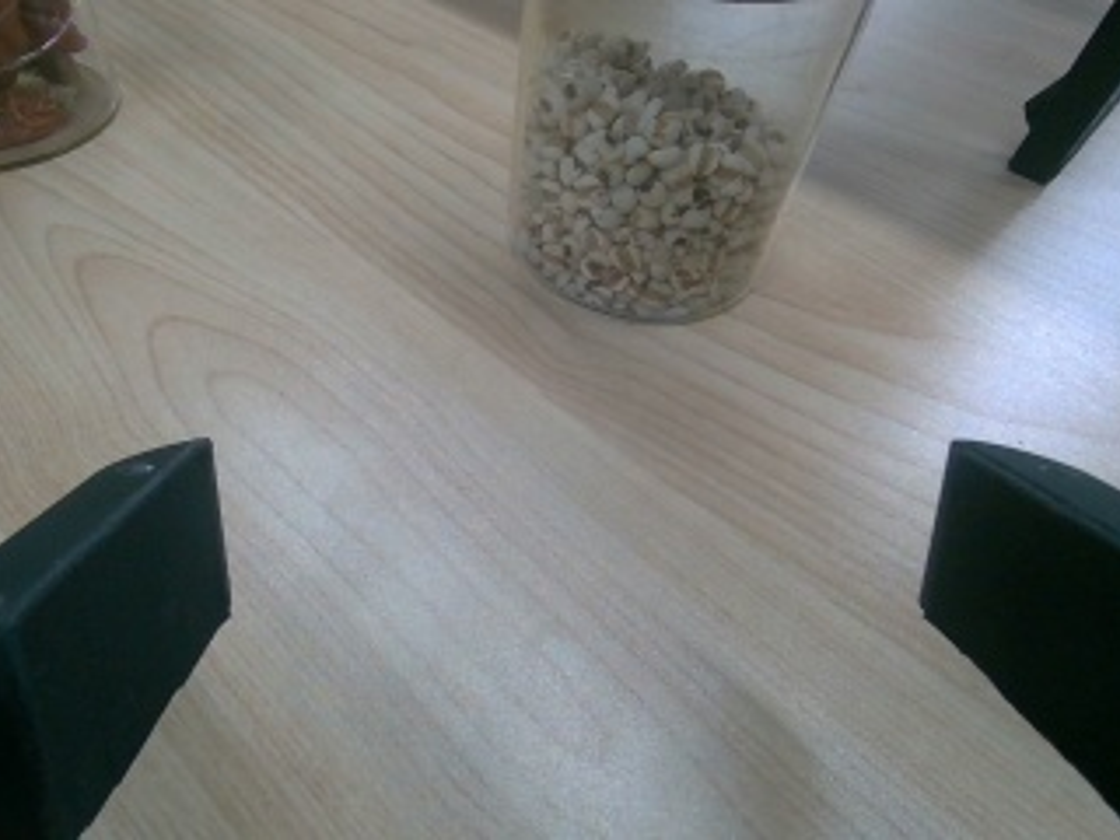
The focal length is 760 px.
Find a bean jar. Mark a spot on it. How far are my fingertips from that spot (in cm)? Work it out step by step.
Where the fingertips would meet: pixel (570, 464), depth: about 11.2 cm
Bean jar: pixel (663, 166), depth: about 17.5 cm
Forward = object depth - fingertip depth = 17.5 - 11.2 = 6.3 cm
Right of the fingertips: about 2.7 cm
Down from the fingertips: about -6.5 cm
Total distance = sqrt(forward^2 + right^2 + down^2) = sqrt(6.3^2 + 2.7^2 + (-6.5)^2) = 9.4 cm
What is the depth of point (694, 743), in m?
0.137
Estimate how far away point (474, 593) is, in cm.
15.4
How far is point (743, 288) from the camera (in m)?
0.211
